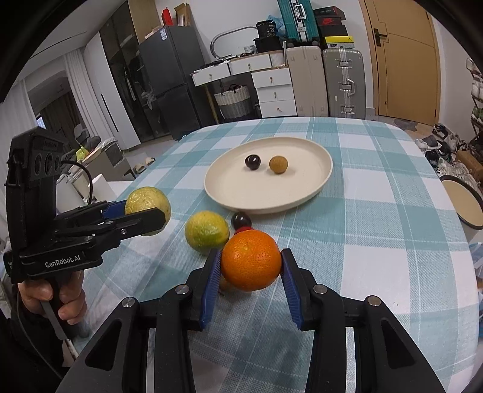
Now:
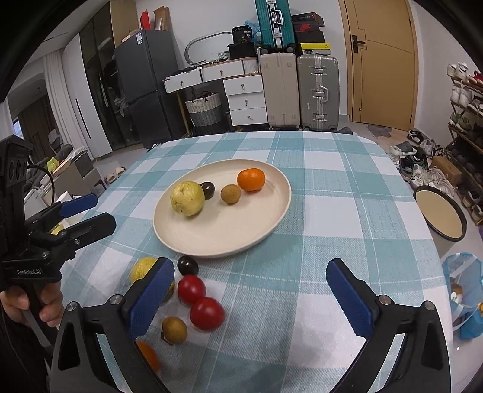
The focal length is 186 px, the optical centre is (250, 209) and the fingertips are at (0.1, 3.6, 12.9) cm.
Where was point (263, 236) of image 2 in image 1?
[310, 195]
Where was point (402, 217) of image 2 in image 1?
[428, 190]
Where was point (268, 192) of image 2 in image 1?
[311, 162]
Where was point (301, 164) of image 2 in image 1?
[337, 144]
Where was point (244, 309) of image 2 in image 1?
[297, 257]
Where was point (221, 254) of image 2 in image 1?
[274, 207]
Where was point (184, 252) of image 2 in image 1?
[238, 207]
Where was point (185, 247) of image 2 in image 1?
[240, 203]
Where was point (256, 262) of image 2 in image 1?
[304, 218]
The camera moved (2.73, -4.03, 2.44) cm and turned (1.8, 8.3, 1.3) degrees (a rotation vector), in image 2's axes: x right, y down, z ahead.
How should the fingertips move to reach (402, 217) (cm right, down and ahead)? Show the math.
In image 1: (428, 190)
Lens distortion: too large to triangulate
Depth by eye ≈ 19.7 cm
Right of the camera ≈ 21.6 cm
Down from the camera ≈ 1.2 cm
From the fingertips = (right, down, depth) - fingertips = (21.6, 1.2, 19.7) - (0.1, 3.6, 12.9) = (21.5, -2.4, 6.8) cm
Would closing now pinch that exact spot? no
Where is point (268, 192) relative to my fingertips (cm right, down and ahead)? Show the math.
In image 1: (311, 162)
Lens distortion: too large to triangulate
Depth by eye ≈ 26.7 cm
Right of the camera = (x - centre x) × depth / focal length = (268 - 250) × 26.7 / 186 = 2.6 cm
Down from the camera = (y - centre y) × depth / focal length = (192 - 209) × 26.7 / 186 = -2.4 cm
From the fingertips = (right, down, depth) - fingertips = (2.6, -2.4, 26.7) - (0.1, 3.6, 12.9) = (2.5, -6.0, 13.8) cm
Would closing now pinch that exact spot? no
